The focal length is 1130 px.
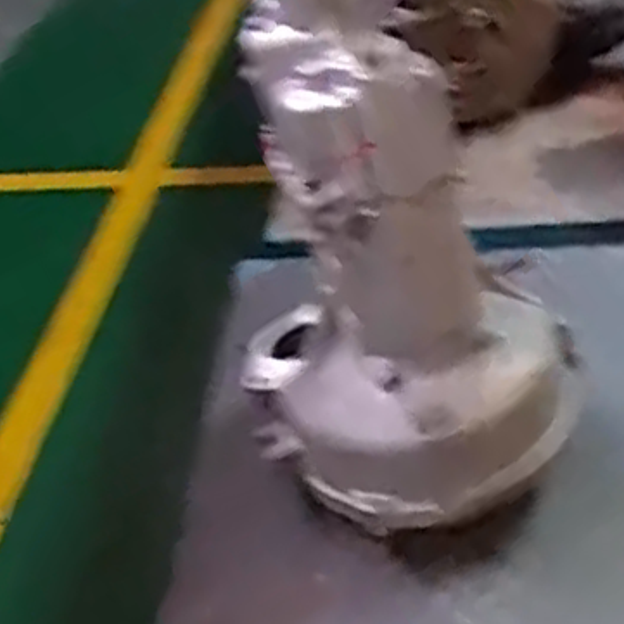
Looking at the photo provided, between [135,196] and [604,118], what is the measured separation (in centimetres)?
136.5

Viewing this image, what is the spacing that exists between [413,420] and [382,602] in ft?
0.49

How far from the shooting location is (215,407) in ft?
3.66

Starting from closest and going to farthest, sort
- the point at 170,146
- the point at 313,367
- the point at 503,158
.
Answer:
the point at 313,367, the point at 503,158, the point at 170,146

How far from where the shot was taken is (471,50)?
1507 millimetres

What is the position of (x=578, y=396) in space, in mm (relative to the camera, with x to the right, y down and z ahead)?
(248, 79, 1046)

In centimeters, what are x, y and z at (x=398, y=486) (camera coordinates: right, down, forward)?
(7.2, 14.4, 94.1)

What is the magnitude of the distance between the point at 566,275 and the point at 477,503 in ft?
1.17

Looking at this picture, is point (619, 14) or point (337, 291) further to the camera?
point (619, 14)

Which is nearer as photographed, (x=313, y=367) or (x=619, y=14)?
(x=313, y=367)

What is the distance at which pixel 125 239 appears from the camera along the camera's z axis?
8.157ft

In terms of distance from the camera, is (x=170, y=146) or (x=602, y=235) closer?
(x=602, y=235)

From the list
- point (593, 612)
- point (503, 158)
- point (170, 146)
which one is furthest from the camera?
point (170, 146)

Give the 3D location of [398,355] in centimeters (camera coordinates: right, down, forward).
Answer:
(7.0, 3.5, 91.7)

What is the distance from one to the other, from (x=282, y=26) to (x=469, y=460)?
1.247 feet

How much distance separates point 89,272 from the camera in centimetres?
240.4

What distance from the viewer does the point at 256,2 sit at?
0.82 metres

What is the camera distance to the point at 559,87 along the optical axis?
1.57 m

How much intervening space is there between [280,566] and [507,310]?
29.0 cm

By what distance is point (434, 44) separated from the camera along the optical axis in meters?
1.48

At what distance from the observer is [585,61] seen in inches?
61.87

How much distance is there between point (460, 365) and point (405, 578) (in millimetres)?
190

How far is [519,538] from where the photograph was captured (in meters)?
0.96
